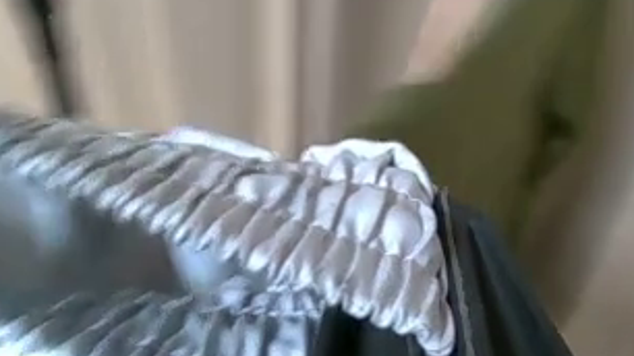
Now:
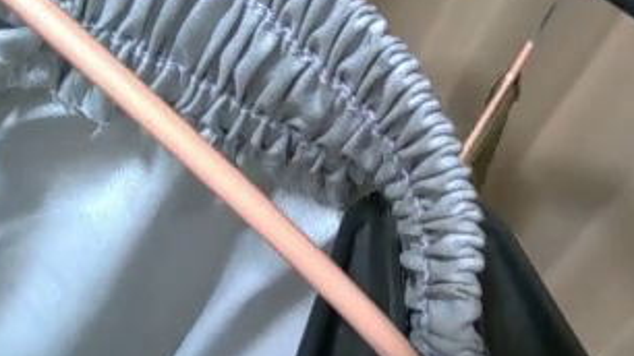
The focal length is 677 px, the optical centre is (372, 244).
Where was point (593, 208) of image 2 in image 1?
out of view
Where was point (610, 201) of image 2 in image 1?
out of view
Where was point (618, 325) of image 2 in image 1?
out of view
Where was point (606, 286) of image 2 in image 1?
out of view
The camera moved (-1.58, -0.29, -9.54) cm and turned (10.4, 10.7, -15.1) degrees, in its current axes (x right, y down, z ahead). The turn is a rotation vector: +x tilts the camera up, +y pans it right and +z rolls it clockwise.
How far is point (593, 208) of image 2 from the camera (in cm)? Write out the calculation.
In image 1: out of view, so can't triangulate
Estimated depth ≈ 59.1 cm
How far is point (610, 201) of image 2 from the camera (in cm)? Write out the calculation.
In image 1: out of view, so can't triangulate
Estimated depth ≈ 58.0 cm
